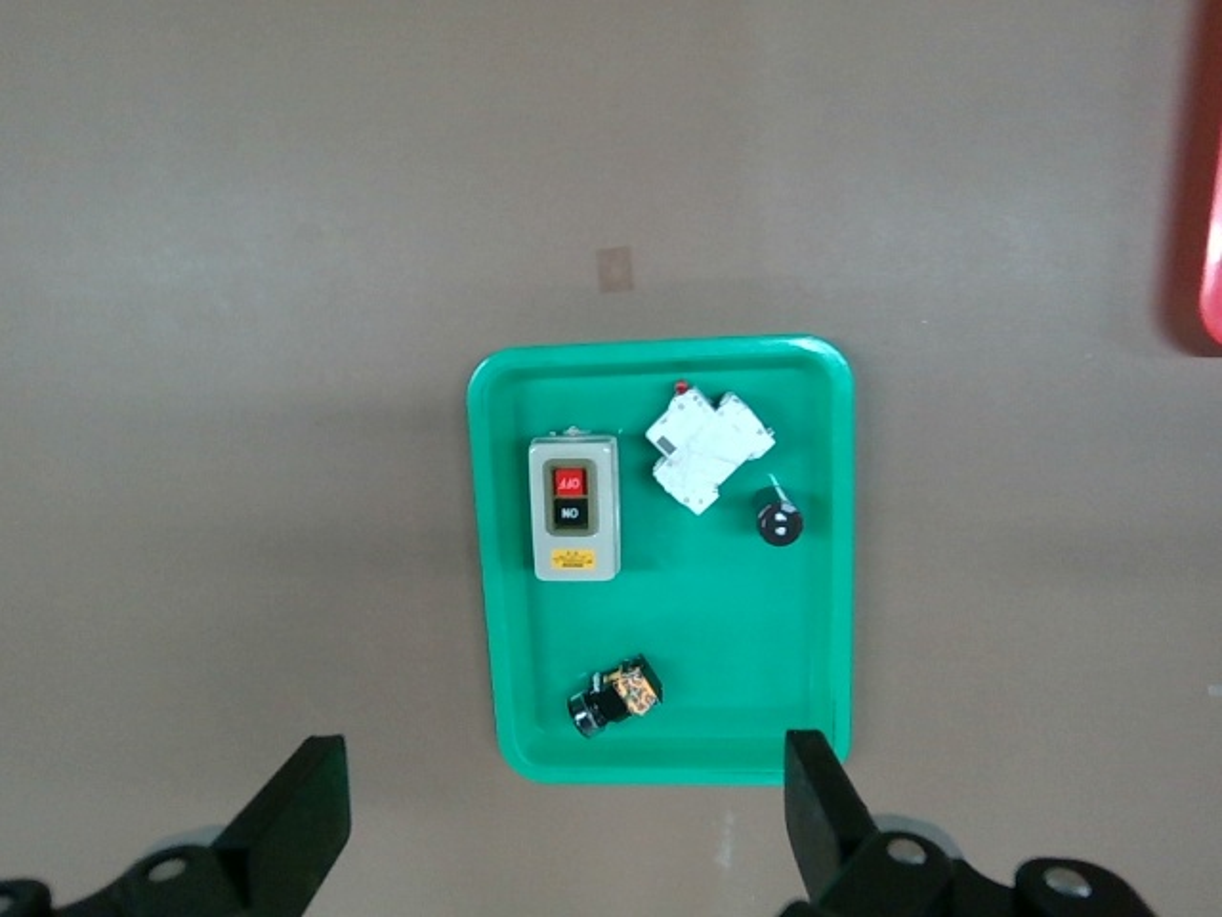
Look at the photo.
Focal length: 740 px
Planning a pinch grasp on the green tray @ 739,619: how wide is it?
26.7 centimeters

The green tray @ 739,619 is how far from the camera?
56.0 centimeters

